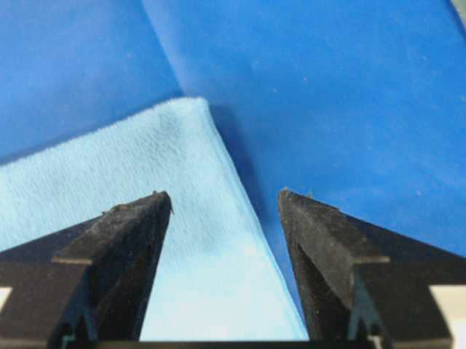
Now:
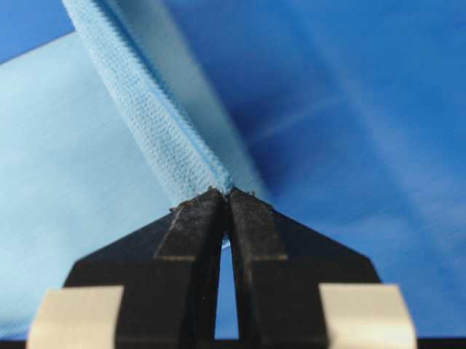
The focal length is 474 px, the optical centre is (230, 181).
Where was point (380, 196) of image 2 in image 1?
out of view
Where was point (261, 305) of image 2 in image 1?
on the gripper
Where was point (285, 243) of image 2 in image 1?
on the gripper
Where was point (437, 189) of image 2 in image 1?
out of view
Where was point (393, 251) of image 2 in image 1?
out of view
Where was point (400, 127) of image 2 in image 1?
out of view
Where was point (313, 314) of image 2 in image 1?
on the gripper
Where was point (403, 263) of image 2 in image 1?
out of view
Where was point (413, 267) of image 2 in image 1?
out of view
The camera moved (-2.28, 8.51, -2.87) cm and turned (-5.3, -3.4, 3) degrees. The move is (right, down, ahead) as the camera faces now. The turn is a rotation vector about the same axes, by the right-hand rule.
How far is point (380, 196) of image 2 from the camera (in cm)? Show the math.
Match in image 1: out of view, so can't triangulate
Depth by eye ≈ 24.3 cm
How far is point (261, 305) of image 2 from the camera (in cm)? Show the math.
Match in image 1: it moves with the camera, so can't triangulate
Depth by eye ≈ 7.2 cm
